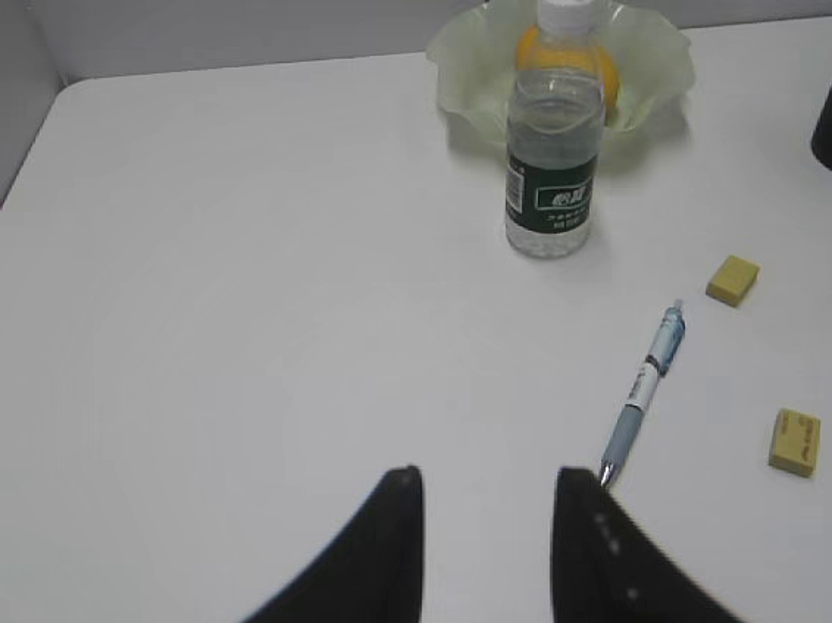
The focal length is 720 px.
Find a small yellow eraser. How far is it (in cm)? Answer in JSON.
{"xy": [795, 441], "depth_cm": 38.7}
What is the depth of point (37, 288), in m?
0.496
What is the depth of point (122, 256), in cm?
51.5
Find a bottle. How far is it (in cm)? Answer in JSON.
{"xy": [556, 102], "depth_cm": 41.9}
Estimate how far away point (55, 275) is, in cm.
50.4
